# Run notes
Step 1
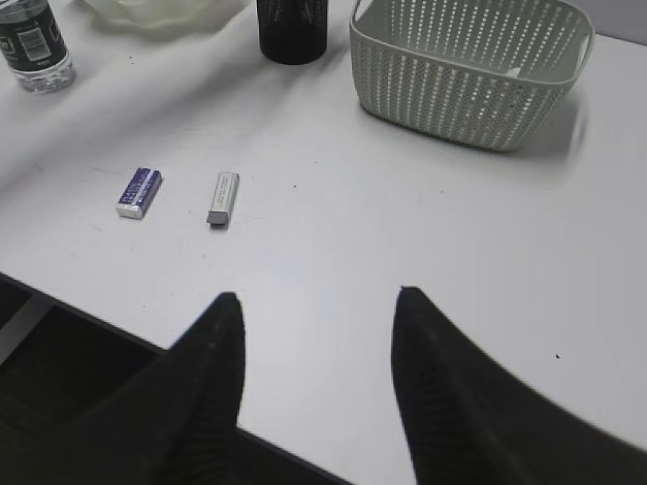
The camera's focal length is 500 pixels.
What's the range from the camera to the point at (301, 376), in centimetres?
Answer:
34.2 cm
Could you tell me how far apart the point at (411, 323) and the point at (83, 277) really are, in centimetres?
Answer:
34.5 cm
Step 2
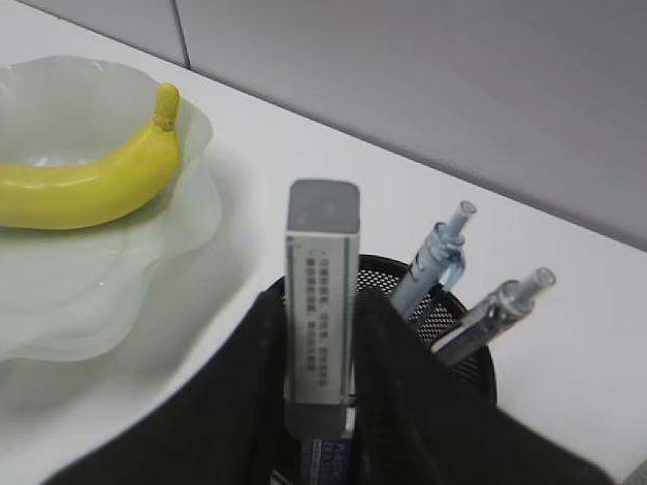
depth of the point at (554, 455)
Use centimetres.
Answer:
6.2 cm
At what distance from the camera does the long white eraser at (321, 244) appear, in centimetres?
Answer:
10.7 cm
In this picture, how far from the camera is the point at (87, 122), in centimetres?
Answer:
31.7 cm
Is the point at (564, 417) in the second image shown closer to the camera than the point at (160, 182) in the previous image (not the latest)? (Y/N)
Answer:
Y
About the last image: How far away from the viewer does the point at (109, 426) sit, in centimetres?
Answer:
23.6 cm
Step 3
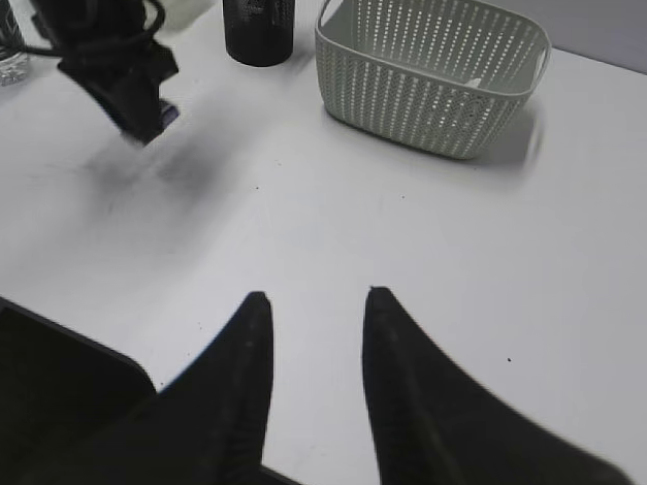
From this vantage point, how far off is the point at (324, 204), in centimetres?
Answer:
43.5 cm
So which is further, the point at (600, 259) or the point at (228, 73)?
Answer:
the point at (228, 73)
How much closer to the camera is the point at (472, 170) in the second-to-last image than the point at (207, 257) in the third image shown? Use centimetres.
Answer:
7.2 cm
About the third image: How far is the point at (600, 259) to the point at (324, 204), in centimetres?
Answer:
23.4 cm
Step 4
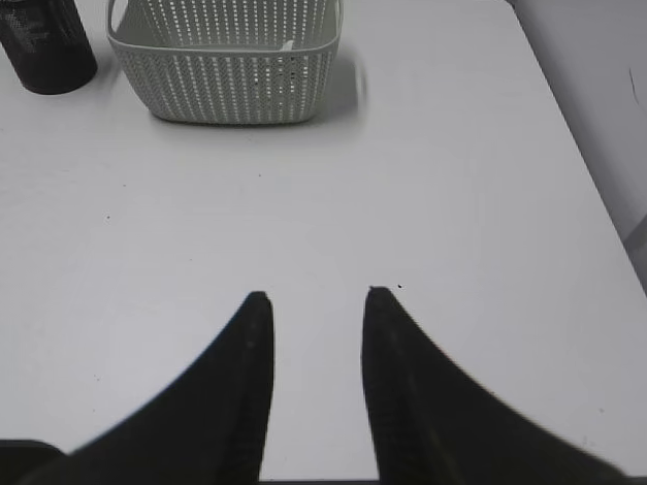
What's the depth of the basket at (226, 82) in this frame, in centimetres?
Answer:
43.3 cm
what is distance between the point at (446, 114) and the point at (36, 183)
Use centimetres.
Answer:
38.2 cm
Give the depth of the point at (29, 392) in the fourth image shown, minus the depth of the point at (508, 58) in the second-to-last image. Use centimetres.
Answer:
-17.5 cm
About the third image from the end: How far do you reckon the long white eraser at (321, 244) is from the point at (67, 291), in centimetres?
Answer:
22.2 cm
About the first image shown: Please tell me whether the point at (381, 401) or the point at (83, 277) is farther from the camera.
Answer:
the point at (83, 277)
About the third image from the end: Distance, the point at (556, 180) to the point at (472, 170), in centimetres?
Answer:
5.0 cm
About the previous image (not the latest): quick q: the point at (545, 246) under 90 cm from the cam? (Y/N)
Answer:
Y
